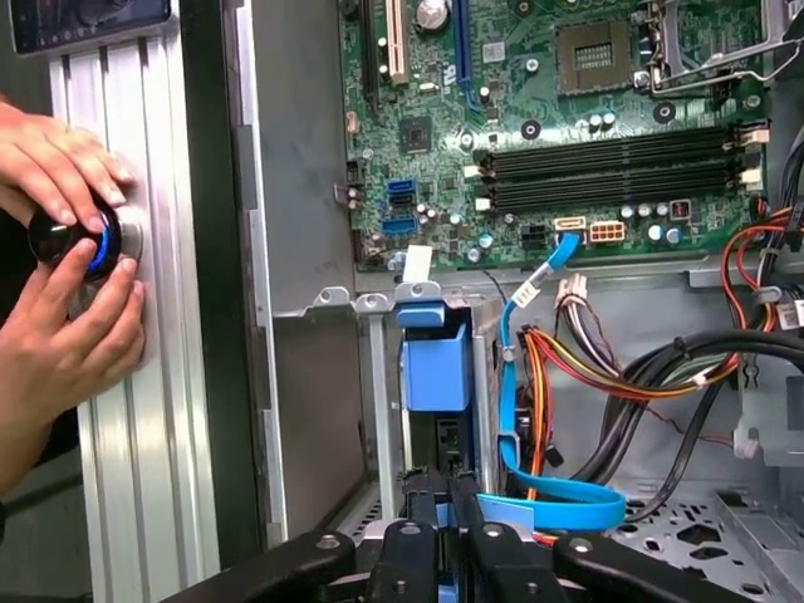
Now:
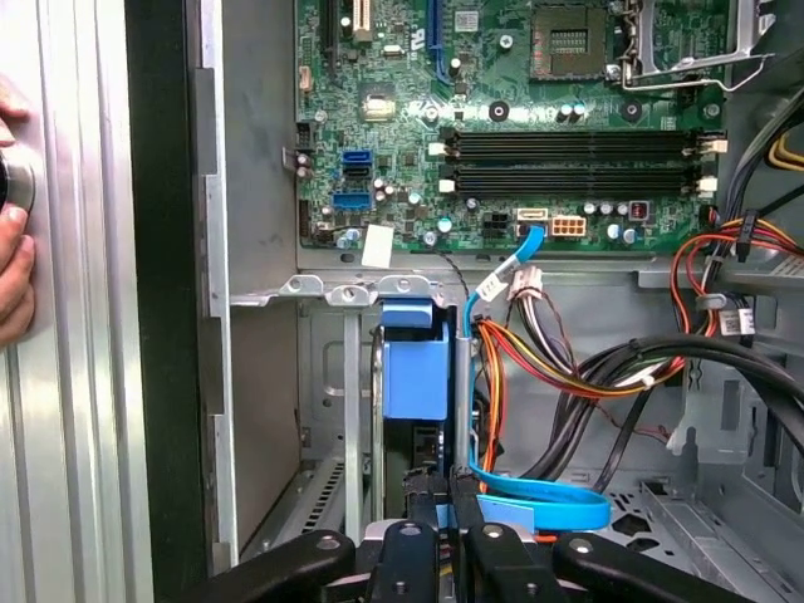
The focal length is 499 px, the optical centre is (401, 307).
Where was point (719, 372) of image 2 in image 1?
[778, 368]
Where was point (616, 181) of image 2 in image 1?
[652, 183]
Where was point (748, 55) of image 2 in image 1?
[780, 42]
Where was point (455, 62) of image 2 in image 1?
[484, 90]
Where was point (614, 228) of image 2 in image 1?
[656, 229]
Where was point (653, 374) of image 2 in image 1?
[706, 374]
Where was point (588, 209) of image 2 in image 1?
[626, 213]
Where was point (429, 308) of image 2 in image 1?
[440, 309]
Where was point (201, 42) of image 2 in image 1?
[241, 104]
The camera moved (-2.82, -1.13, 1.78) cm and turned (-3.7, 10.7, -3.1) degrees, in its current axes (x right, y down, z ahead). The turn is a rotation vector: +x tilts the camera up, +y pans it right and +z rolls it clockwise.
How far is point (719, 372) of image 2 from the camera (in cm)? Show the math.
Same point in image 1: (778, 368)
Lens distortion: small
Without the rotation = (778, 368) rotated by (3.7, -10.7, 3.1) degrees = (644, 346)
Parallax in x = 644 - 719 = -75 px
Pixels from centre = 644 - 401 = 243 px
Depth = (focal length * move right - pixels from centre * move ahead) / parallax = (499 * (-2.82) - 243 * 1.78) / (-75) = (-1407.18 - 432.54) / (-75) = -1839.72 / (-75) = 24.5 cm
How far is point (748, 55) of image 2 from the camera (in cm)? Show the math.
Same point in image 1: (780, 42)
Lens distortion: small
Without the rotation = (780, 42) rotated by (3.7, -10.7, 3.1) degrees = (672, 50)
Parallax in x = 672 - 748 = -76 px
Pixels from centre = 672 - 401 = 271 px
Depth = (focal length * move right - pixels from centre * move ahead) / parallax = (499 * (-2.82) - 271 * 1.78) / (-76) = (-1407.18 - 482.38) / (-76) = -1889.56 / (-76) = 24.9 cm
